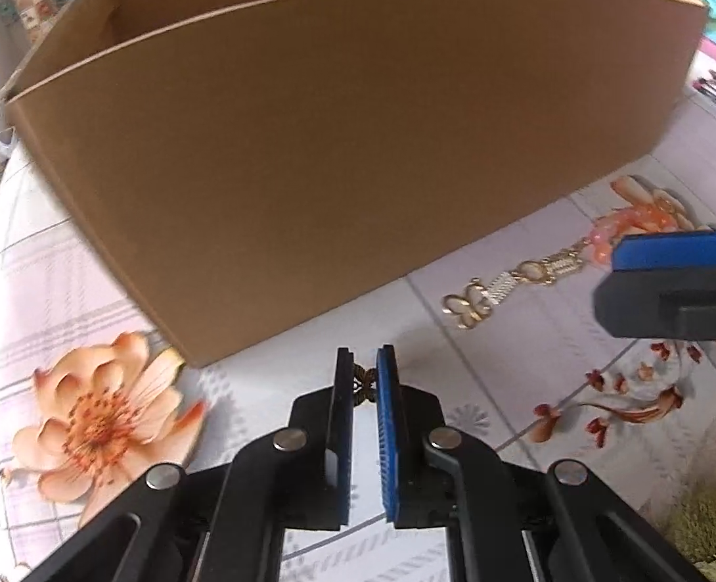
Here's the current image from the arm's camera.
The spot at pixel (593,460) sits 0.115 m from the camera.
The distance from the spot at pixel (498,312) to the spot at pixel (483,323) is 0.008 m.
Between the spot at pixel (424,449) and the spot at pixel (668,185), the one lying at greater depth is the spot at pixel (668,185).
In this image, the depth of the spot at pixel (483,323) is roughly 0.147 m.
